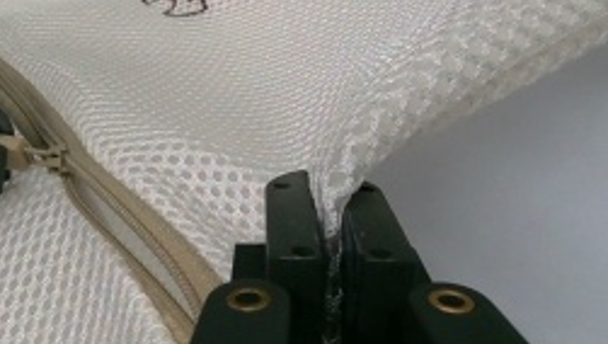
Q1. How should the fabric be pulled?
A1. Gently, to avoid snagging or tearing

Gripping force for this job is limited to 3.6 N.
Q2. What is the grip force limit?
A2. 3.6 N

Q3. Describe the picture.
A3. A dark two-fingered gripper holds part of a white mesh item that has a beige zipper, with a plain pale grey surface at the right.

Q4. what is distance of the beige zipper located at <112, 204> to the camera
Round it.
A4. 13 centimeters.

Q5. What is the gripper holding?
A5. It is pinching a fold of white mesh fabric between its dark fingers.

